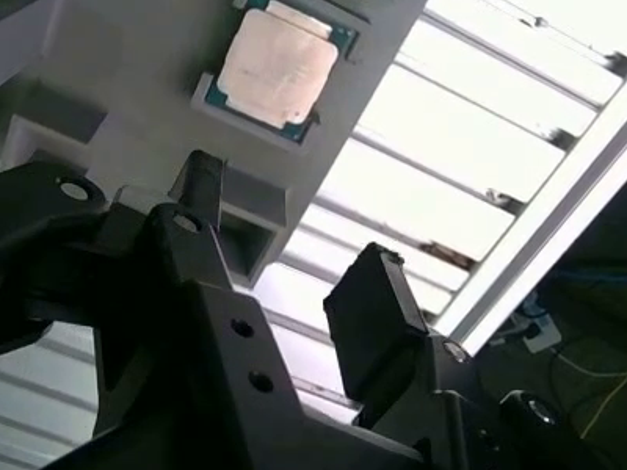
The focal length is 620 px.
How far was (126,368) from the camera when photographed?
0.10 m

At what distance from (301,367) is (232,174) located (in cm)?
14.0

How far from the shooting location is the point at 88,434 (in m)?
0.40

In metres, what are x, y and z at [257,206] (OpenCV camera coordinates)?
(-0.026, -0.013, 0.282)

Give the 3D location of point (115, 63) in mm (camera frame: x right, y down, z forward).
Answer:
(-89, -77, 274)

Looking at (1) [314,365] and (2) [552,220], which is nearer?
(2) [552,220]

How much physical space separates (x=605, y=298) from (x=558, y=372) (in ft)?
0.76

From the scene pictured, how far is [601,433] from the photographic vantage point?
1601 mm

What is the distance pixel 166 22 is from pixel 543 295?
1.20 m

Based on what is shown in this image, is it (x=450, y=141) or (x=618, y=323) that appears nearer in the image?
(x=450, y=141)

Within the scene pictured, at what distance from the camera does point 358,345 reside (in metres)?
0.14

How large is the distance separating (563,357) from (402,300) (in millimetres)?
1459

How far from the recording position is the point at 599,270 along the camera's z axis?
4.137 ft

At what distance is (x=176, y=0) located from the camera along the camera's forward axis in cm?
26.3

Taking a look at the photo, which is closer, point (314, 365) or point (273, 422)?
point (273, 422)

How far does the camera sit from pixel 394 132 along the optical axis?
1.006 ft

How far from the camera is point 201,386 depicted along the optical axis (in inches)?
3.01

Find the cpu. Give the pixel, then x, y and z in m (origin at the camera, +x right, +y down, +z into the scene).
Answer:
(279, 66), at (-0.015, -0.071, 0.265)
